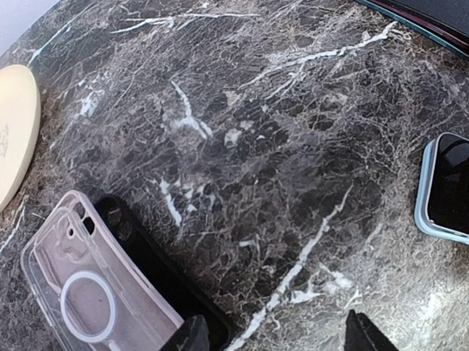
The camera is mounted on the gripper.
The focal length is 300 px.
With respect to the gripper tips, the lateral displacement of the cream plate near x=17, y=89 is 30.6 centimetres to the left.
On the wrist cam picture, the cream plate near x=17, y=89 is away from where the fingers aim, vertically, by 7.1 centimetres up.
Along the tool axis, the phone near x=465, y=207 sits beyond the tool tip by 9.6 centimetres.
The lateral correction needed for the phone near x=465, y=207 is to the right.
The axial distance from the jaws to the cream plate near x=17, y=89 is 21.5 centimetres.
